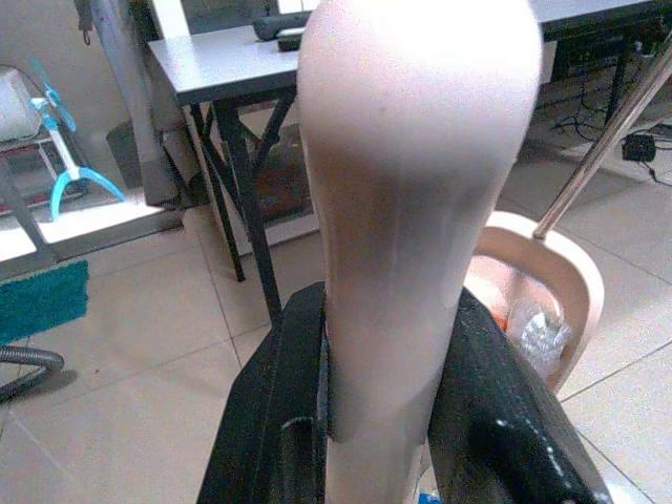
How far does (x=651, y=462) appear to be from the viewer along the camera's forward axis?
0.729 metres

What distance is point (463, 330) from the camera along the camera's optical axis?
0.225 ft

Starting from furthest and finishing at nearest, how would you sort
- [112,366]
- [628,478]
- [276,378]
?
[112,366] > [628,478] > [276,378]

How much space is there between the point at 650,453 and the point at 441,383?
0.908 metres

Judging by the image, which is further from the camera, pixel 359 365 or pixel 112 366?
pixel 112 366

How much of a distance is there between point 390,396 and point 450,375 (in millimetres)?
10

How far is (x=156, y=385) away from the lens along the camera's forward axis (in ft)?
3.105

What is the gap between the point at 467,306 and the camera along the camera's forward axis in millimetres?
73

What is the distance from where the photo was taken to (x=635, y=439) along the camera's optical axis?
0.759 meters

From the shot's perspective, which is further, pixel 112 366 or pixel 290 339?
pixel 112 366

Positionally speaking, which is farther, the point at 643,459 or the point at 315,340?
the point at 643,459

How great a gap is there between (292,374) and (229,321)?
1080mm

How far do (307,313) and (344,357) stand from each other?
1.0 cm

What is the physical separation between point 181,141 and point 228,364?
72.1 cm

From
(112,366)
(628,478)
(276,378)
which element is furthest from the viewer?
(112,366)

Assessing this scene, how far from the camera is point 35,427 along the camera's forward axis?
0.893 meters

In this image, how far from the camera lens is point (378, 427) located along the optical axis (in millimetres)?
74

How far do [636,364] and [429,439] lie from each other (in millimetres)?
1009

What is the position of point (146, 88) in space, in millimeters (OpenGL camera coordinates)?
(-554, 460, -1223)

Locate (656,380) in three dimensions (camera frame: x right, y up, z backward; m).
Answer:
(0.619, -0.256, -0.843)

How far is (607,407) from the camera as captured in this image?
2.655ft

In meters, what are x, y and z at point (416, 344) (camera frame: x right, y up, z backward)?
(0.011, -0.014, -0.063)

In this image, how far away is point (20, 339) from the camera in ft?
3.678
